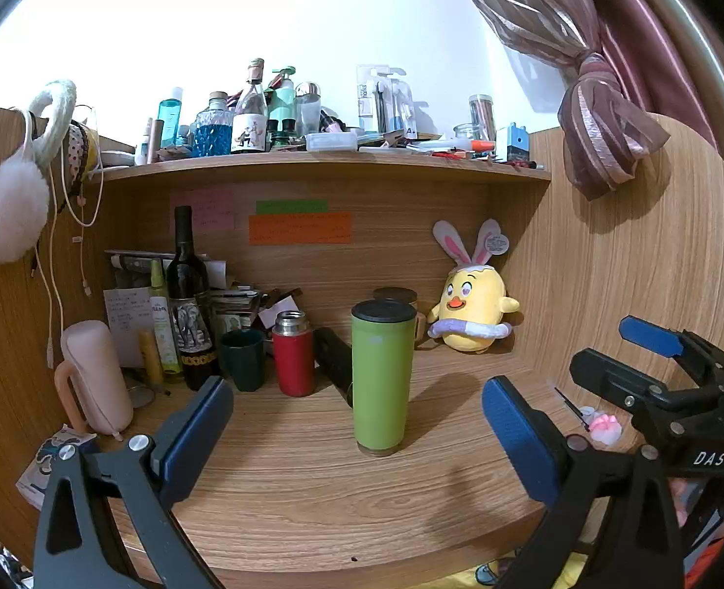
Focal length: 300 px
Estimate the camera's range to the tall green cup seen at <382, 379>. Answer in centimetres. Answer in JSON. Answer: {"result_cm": 29.0}
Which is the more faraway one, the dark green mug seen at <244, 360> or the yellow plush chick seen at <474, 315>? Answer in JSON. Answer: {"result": "yellow plush chick"}
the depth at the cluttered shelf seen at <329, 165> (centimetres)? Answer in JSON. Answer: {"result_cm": 39.3}
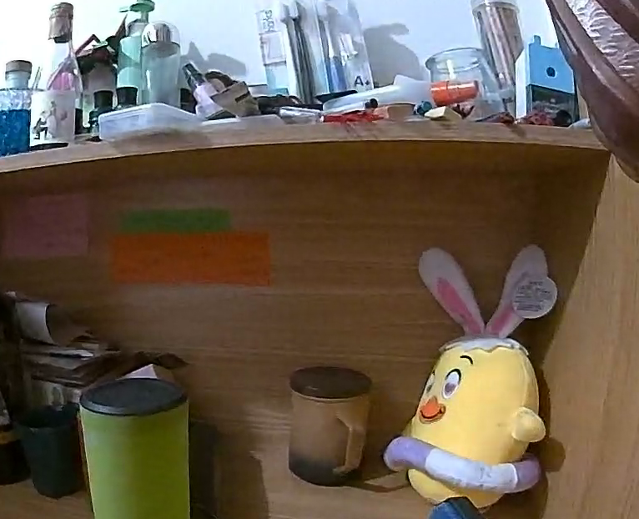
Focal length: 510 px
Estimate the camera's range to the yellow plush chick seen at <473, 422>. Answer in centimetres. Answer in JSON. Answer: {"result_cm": 45.3}
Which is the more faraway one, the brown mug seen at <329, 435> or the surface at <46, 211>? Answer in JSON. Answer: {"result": "surface at <46, 211>"}
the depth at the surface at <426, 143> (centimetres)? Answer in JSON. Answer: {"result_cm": 39.3}
